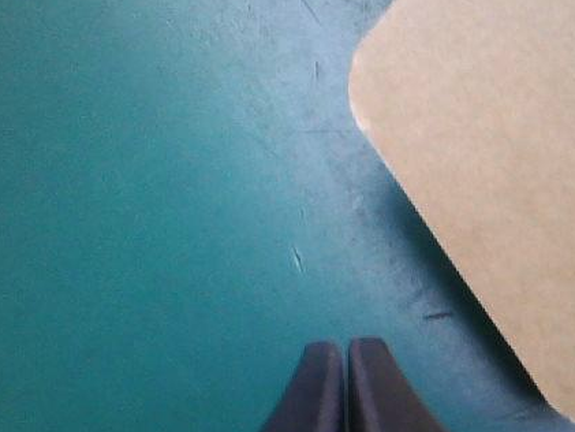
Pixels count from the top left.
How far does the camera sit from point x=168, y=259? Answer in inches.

9.4 inches

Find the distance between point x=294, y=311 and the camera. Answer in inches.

9.0 inches

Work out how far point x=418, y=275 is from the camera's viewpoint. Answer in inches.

8.8 inches

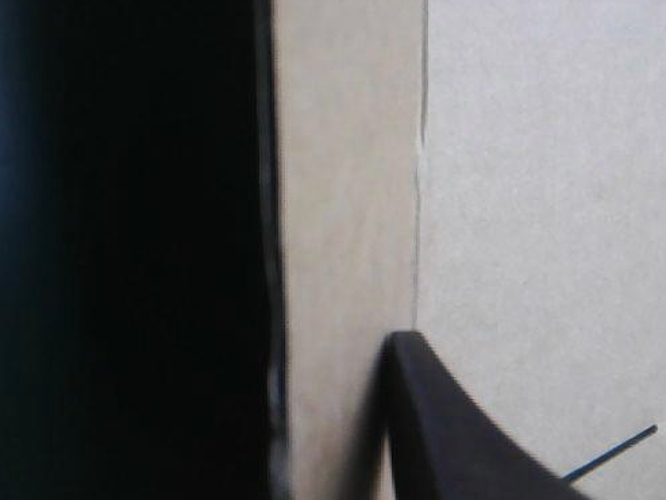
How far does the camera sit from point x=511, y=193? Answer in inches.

7.1 inches

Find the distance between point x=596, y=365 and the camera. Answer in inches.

8.7 inches

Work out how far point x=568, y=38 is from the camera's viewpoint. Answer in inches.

7.1 inches

